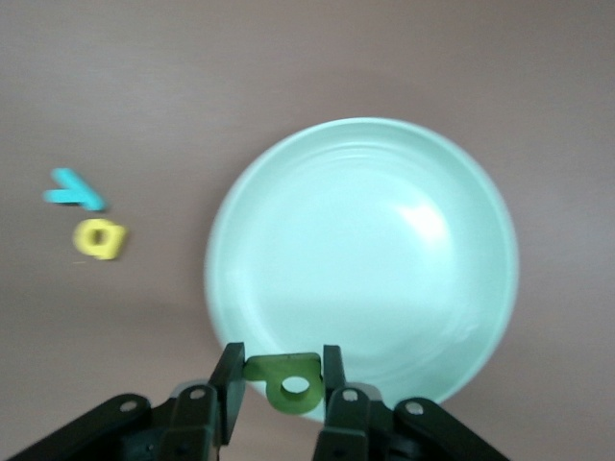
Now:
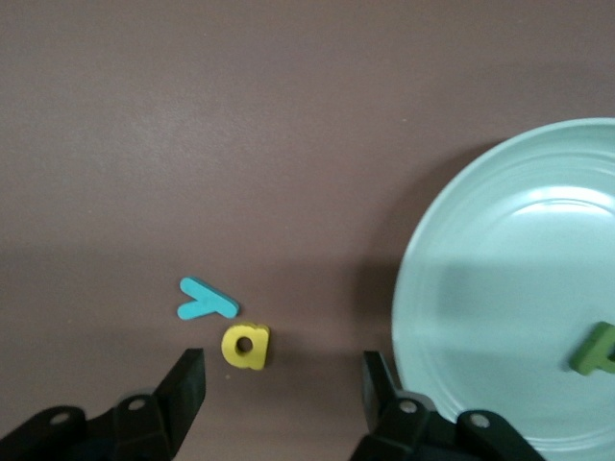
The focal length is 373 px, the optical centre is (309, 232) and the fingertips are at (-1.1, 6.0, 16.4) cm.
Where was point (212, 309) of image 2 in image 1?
[79, 200]
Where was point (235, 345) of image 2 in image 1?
[89, 235]
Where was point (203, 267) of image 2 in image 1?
[83, 164]
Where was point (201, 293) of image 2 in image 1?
[73, 184]
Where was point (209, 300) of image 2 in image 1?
[79, 192]
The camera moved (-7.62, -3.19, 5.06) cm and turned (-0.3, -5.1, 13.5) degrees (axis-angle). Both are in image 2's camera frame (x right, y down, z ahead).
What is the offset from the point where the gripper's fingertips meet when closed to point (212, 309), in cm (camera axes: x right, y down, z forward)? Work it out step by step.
In image 1: (79, 200)
Lens distortion: small
Without the rotation = (79, 200) rotated by (0.3, 5.1, -13.5) degrees = (121, 248)
Parallax in x = 121 − 212 = -91 px
Pixels from centre = 121 − 309 = -188 px
Depth = (focal length × move right − pixels from centre × move ahead) ÷ parallax = (373 × (-7.62) − (-188) × 5.06) ÷ (-91) = (-2842.26 − (-951.28)) ÷ (-91) = -1890.98 ÷ (-91) = 20.8 cm
Right of the camera = (x − centre x) × depth ÷ focal length = (212 − 309) × 20.8 ÷ 373 = -5.4 cm
Down from the camera = (y − centre y) × depth ÷ focal length = (309 − 232) × 20.8 ÷ 373 = 4.3 cm
From the fingertips = (right, down, depth) − fingertips = (-5.4, 4.3, 20.8) − (-1.1, 6.0, 16.4) = (-4.3, -1.7, 4.4) cm
If I closed now, would that point be between the fingertips? no
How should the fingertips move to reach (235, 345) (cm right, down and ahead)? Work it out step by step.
In image 1: (89, 235)
Lens distortion: small
Without the rotation = (89, 235) rotated by (0.3, 5.1, -13.5) degrees = (138, 278)
Parallax in x = 138 − 235 = -97 px
Pixels from centre = 138 − 309 = -171 px
Depth = (focal length × move right − pixels from centre × move ahead) ÷ parallax = (373 × (-7.62) − (-171) × 5.06) ÷ (-97) = (-2842.26 − (-865.26)) ÷ (-97) = -1977 ÷ (-97) = 20.4 cm
Right of the camera = (x − centre x) × depth ÷ focal length = (235 − 309) × 20.4 ÷ 373 = -4.0 cm
Down from the camera = (y − centre y) × depth ÷ focal length = (345 − 232) × 20.4 ÷ 373 = 6.2 cm
From the fingertips = (right, down, depth) − fingertips = (-4.0, 6.2, 20.4) − (-1.1, 6.0, 16.4) = (-2.9, 0.2, 4.0) cm
If I closed now, would that point be between the fingertips? no
